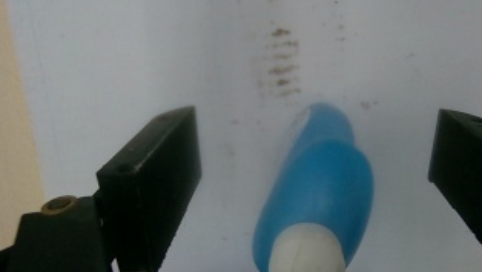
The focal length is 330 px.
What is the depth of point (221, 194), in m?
0.337
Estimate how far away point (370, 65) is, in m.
0.303
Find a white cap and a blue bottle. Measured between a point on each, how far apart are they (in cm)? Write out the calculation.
White cap: at (306, 260), depth ≈ 13.4 cm
Blue bottle: at (310, 228), depth ≈ 14.5 cm
Offset in the image plane ≈ 1.0 cm
Depth offset = 14.5 - 13.4 = 1.1 cm
Total distance = √(offset in the image plane² + depth offset²) = √(1.0² + 1.1²) = 1.5 cm
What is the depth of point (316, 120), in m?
0.288
